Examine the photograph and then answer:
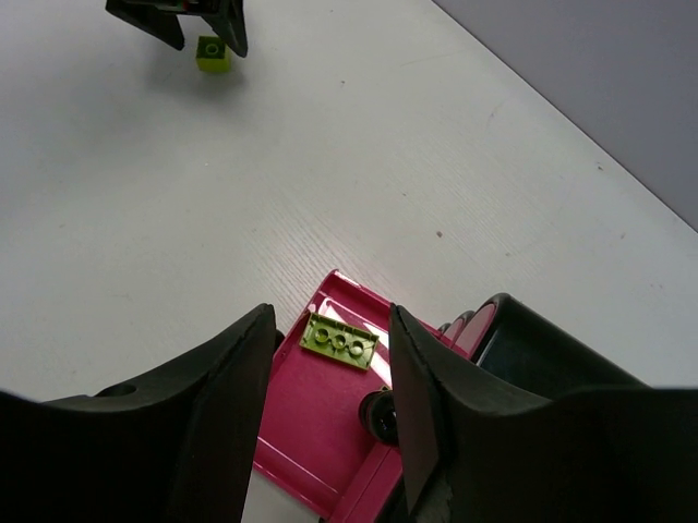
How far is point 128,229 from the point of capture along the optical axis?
42.1cm

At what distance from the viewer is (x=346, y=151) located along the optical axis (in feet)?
1.509

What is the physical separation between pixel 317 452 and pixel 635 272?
36.7cm

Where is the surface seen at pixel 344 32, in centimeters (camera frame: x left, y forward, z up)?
(0.6, 50.4, 28.1)

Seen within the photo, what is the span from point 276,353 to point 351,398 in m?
0.078

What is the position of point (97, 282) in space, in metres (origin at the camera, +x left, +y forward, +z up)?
(0.241, 0.405, -0.014)

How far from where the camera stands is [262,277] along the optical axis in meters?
0.416

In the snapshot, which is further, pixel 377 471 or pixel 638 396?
pixel 377 471

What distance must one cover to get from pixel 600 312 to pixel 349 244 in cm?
26.1

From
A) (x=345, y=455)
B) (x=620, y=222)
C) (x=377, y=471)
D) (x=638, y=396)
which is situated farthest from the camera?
(x=620, y=222)

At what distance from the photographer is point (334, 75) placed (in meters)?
0.486

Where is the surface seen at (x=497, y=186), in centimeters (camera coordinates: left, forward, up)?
(-16.0, 45.8, 8.7)

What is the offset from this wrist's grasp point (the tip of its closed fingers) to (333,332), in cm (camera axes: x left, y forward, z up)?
(0.8, 23.3, -4.1)

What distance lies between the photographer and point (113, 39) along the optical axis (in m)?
0.483

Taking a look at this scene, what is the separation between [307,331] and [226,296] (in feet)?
0.301

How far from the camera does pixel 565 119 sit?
1.602 feet

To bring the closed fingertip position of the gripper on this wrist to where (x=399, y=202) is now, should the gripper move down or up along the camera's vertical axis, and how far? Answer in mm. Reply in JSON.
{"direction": "up", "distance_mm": 85}

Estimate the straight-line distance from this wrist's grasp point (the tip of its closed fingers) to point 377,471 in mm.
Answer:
153

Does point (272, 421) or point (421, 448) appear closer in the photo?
point (421, 448)

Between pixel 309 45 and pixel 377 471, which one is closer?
pixel 377 471

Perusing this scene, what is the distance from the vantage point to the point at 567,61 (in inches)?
17.58

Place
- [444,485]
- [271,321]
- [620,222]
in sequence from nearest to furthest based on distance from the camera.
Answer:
[444,485], [271,321], [620,222]

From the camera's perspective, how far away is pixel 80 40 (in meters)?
0.480

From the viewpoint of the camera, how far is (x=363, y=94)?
0.482 m

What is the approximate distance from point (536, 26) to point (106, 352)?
1.774 ft

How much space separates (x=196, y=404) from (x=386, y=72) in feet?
1.612

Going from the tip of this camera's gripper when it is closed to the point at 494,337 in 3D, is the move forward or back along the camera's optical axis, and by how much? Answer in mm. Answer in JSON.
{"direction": "forward", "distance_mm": 76}
